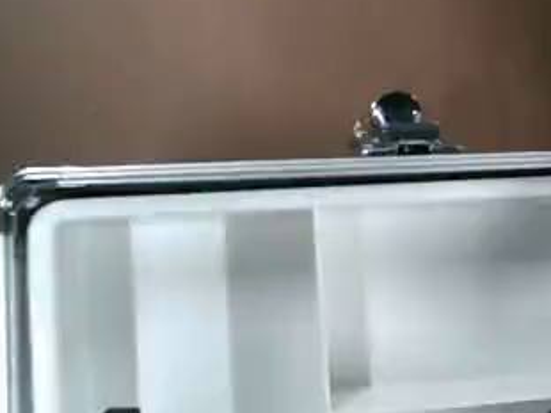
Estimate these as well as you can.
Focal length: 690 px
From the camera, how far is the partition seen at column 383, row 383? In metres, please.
Roughly 0.238 m.
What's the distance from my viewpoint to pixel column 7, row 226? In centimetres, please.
Roughly 21.5 cm.
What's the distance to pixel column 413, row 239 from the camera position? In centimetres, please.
Roughly 23.8 cm.
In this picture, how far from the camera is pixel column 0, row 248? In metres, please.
Roughly 0.214 m.
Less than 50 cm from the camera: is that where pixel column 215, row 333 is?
Yes.
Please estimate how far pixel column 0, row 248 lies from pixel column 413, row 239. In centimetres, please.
Roughly 12.9 cm.
